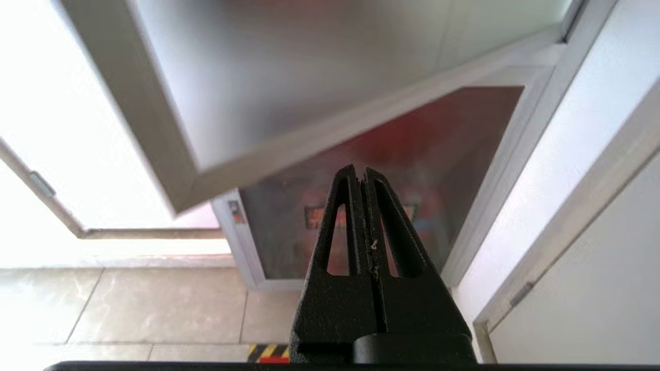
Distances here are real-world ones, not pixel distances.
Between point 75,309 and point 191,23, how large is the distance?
1468 millimetres

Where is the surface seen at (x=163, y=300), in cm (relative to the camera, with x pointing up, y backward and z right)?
(-44.2, -127.2, -64.9)

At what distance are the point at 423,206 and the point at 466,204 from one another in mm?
106

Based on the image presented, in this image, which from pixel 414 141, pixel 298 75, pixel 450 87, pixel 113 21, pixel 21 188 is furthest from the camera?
pixel 21 188

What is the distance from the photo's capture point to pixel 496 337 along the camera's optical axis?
0.930 metres

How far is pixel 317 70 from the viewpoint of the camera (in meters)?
0.297

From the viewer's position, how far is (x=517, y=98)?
0.613 m

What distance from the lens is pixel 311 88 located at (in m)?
0.305

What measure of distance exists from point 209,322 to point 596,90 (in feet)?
4.231

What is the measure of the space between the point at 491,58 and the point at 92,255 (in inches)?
59.72

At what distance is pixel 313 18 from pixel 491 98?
0.468 m

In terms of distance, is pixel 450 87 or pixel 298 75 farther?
pixel 450 87

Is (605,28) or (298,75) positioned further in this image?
(605,28)

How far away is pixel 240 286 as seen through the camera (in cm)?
131.6

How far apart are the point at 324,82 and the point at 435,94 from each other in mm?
186

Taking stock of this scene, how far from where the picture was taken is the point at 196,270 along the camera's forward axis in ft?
4.457

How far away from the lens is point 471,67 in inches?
17.41

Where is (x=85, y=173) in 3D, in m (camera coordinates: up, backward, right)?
(0.034, -1.040, -0.776)

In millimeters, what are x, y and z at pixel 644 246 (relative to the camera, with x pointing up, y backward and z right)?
(-90, -485, 454)

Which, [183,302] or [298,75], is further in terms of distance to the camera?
[183,302]

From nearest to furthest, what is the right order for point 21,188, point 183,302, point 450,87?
point 450,87 < point 21,188 < point 183,302

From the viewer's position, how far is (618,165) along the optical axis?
1.714 feet

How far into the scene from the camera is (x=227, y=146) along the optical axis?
28.7 centimetres
